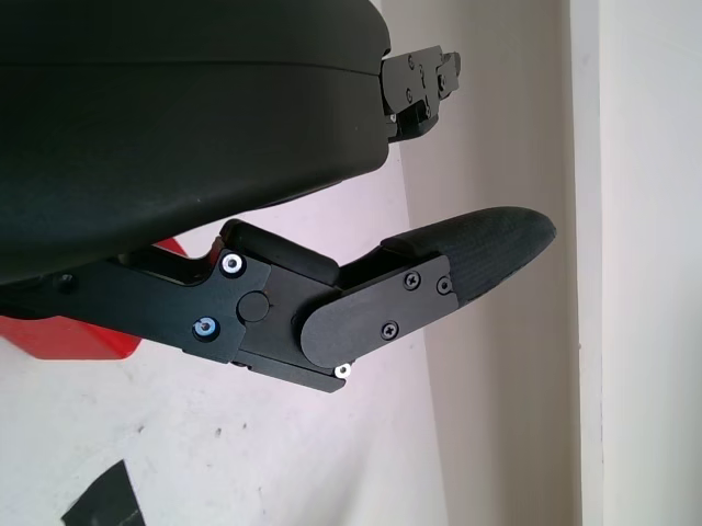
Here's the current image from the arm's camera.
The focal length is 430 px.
camera-to-spot at (340,468) distance: 0.372 m.
depth at the spot at (268,491): 0.278 m.
camera depth of the spot at (674,345): 0.500 m.
Euclidean the spot at (609,313)–the spot at (613,448): 0.191 m.
the spot at (659,431) camera distance: 0.533 m.
the spot at (609,313) distance from viewpoint: 0.511 m.
camera-to-spot at (613,448) distance: 0.557 m.
